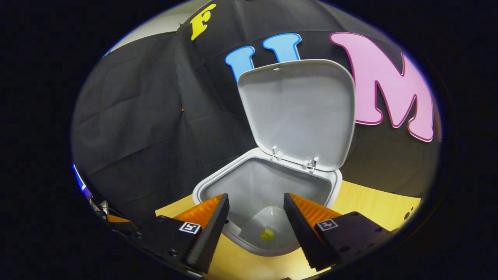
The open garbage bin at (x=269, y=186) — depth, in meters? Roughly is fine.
0.34 metres
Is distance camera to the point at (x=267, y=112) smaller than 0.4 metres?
Yes
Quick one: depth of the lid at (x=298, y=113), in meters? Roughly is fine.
0.18 metres
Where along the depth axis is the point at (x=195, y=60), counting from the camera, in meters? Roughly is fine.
0.41 metres
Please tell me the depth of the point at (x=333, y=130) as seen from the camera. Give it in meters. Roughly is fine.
0.15 metres
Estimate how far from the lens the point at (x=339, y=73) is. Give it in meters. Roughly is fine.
0.09 metres
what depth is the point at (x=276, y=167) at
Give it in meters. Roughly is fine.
0.28 metres
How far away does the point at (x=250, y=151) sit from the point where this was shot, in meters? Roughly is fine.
0.31 metres
